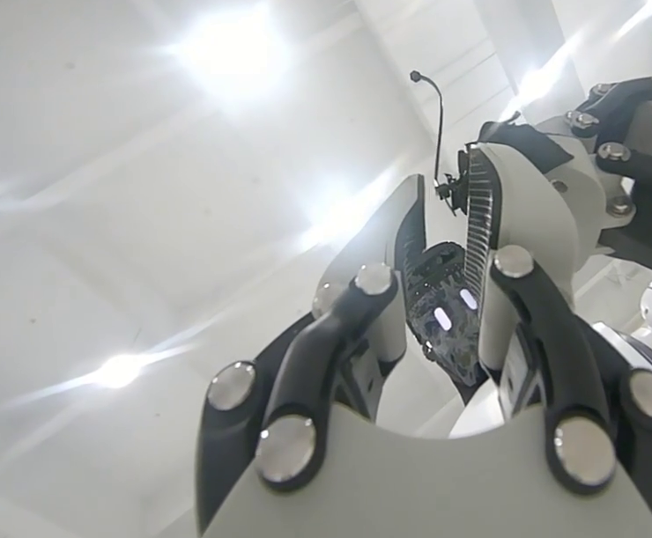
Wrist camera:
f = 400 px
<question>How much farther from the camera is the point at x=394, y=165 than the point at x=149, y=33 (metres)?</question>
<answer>0.51 m</answer>
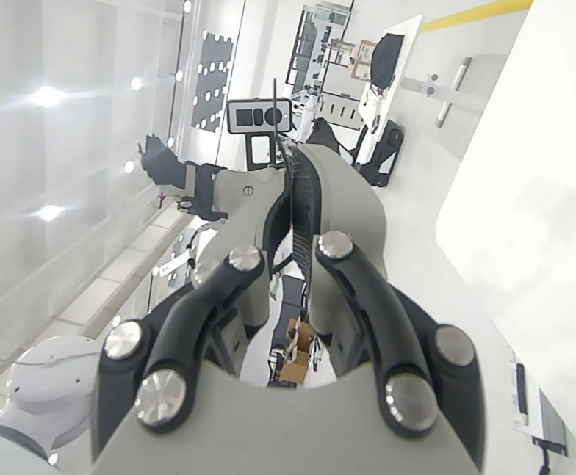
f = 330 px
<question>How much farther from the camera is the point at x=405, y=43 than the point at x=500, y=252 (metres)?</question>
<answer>0.90 m</answer>
